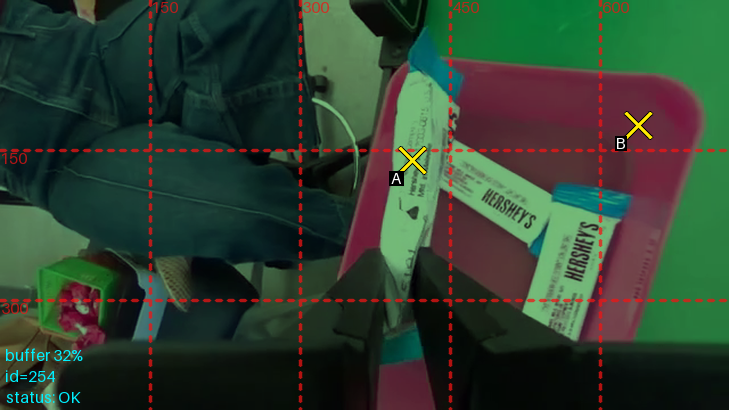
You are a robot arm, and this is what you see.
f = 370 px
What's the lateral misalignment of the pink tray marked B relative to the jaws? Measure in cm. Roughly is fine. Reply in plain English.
To line the gripper up with the pink tray marked B, it needs to move 12 centimeters to the right.

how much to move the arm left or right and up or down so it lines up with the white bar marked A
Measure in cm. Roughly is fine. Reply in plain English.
To center the white bar marked A on the tool axis, the gripper moves 0 centimeters to the right and 3 centimeters up.

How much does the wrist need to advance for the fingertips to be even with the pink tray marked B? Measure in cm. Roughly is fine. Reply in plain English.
Along the tool axis, the pink tray marked B sits beyond the tool tip by 7 centimeters.

